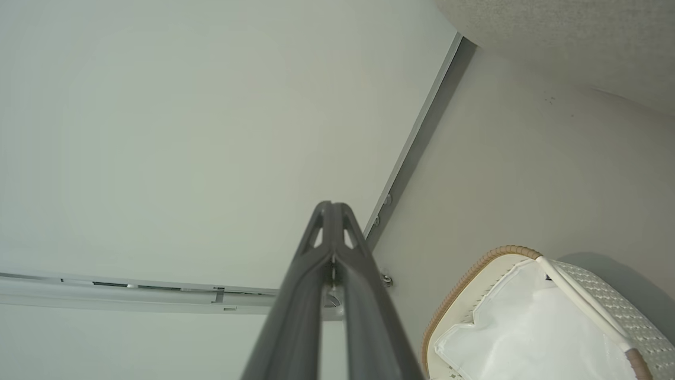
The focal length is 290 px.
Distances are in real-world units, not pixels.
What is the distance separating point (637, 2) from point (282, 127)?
24.45 inches

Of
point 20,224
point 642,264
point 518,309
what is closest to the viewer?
point 642,264

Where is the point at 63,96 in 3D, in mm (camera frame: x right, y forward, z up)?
(-566, 551, 192)

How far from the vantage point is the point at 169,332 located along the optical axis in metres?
0.727

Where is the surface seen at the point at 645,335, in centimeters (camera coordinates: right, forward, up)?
(31.0, 29.1, -14.6)

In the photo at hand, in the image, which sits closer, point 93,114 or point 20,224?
point 93,114

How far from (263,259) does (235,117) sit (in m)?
0.469

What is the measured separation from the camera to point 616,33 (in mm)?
185

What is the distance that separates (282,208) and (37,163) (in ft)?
1.919

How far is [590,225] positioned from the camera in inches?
17.09

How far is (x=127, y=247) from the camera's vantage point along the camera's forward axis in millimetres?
788

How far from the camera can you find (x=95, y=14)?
496mm

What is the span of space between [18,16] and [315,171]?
0.670m

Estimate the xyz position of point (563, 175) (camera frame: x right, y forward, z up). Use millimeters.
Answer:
(366, 480, 23)

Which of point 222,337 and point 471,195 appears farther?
point 222,337

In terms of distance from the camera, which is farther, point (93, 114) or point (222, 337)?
point (222, 337)

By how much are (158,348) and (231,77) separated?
671 millimetres

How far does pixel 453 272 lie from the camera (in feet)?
2.195

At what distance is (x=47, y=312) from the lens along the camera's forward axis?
2.127 feet

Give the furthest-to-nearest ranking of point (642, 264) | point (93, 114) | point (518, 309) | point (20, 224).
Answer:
point (20, 224), point (93, 114), point (518, 309), point (642, 264)

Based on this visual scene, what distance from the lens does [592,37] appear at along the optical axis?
20.4cm

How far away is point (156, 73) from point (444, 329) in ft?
2.405

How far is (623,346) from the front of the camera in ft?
0.846
